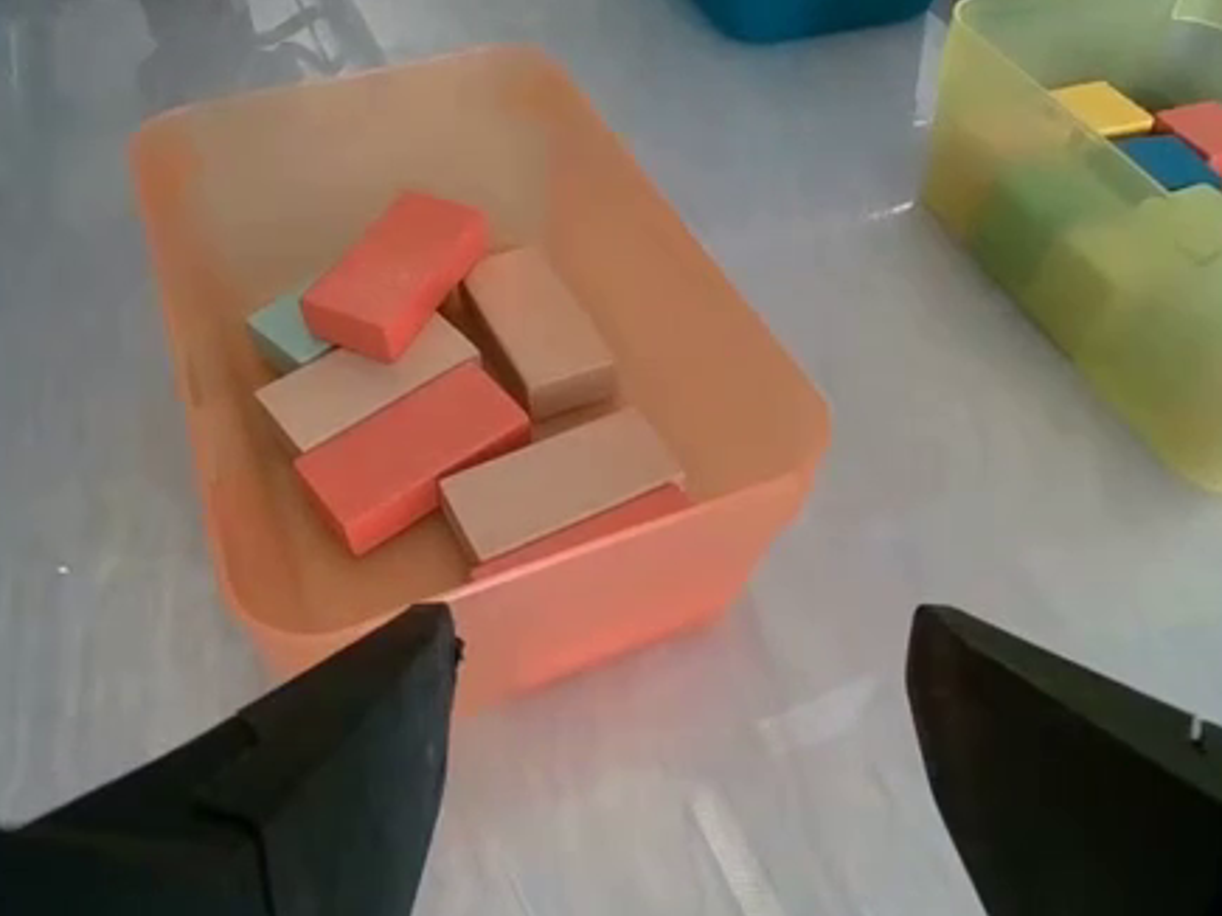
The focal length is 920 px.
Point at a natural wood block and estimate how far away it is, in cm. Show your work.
Location: (518, 498)
Edges: (452, 525), (662, 438)
Size in pixels = sqrt((662 - 452)**2 + (525 - 438)**2) = 227 px
Actual size ~ 6.2 cm
Distance = focal length * actual size / size in pixels = 920 * 6.2 / 227 = 25.1 cm
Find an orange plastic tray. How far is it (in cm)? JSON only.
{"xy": [273, 167], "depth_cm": 27.3}
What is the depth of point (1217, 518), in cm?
26.3
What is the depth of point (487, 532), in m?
0.23
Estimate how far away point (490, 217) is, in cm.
30.5
